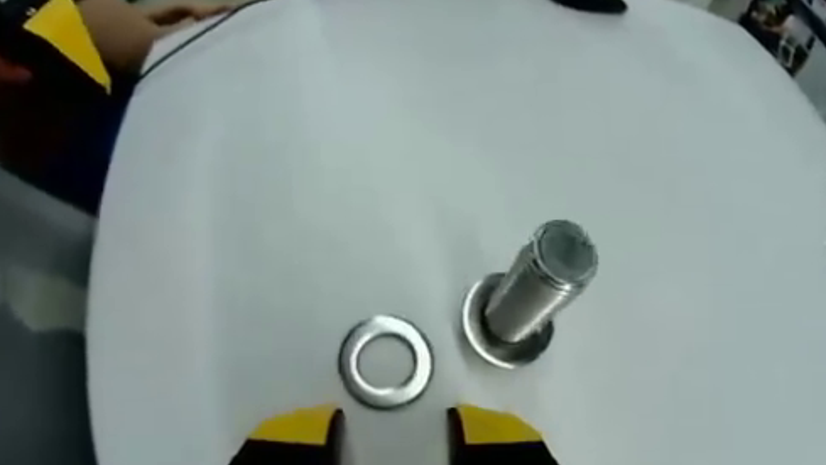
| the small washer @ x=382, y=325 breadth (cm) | 3.5 |
